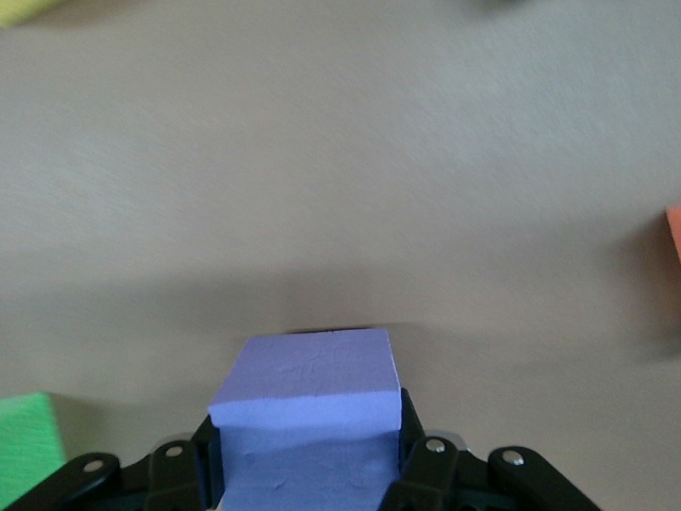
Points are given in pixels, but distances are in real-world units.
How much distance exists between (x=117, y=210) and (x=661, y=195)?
250 millimetres

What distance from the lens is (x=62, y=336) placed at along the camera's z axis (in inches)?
8.05

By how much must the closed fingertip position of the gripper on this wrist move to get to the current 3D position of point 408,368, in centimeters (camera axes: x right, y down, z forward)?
(4.2, -0.6, 3.4)

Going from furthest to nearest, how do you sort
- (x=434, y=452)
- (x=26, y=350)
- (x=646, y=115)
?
(x=26, y=350) > (x=646, y=115) > (x=434, y=452)

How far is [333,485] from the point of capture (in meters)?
0.122

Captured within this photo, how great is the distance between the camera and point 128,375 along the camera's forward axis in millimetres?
205

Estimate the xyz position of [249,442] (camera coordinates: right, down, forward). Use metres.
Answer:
(-0.028, 0.055, 0.122)

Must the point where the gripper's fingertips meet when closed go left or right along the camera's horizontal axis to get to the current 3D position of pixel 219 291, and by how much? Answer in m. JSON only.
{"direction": "left", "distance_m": 0.048}

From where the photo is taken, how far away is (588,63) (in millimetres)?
177

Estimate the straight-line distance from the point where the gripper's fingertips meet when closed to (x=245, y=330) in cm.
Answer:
5.6

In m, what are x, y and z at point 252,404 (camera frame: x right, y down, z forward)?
(-0.026, 0.043, 0.120)

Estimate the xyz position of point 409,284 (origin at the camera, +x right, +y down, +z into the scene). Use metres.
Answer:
(0.031, 0.013, 0.193)

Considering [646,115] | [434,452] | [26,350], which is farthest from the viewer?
[26,350]

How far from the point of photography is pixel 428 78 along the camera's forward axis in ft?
0.596

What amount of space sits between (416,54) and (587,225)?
0.108m

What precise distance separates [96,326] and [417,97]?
189 mm

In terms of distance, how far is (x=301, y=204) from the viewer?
191mm

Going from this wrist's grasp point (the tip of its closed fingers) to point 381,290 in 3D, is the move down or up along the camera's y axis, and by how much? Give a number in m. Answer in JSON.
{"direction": "up", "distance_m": 0.044}

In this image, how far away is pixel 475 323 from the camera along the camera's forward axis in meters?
0.193

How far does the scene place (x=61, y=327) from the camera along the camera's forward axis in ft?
0.669

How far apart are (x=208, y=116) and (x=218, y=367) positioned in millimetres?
120

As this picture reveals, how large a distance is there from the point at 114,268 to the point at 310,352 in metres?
0.112

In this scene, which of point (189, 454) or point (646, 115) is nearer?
point (189, 454)

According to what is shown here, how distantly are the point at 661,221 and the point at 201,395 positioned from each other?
230 millimetres

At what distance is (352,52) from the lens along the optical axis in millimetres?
182

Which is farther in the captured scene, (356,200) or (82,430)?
(82,430)

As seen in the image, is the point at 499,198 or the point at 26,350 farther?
the point at 26,350
